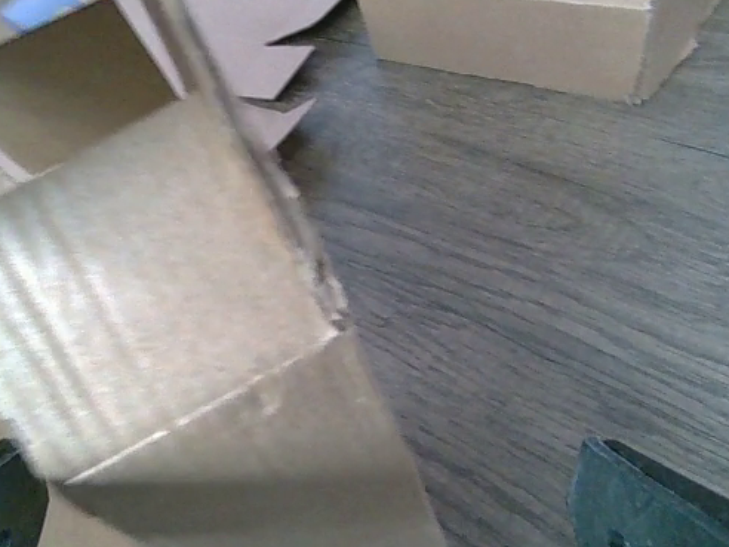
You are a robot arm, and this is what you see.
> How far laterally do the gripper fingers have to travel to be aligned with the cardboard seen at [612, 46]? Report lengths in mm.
right: 161
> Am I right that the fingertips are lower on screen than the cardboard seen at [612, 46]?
yes
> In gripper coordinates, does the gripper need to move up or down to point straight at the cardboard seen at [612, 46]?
up
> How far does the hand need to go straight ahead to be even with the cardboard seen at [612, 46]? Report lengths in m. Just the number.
0.252
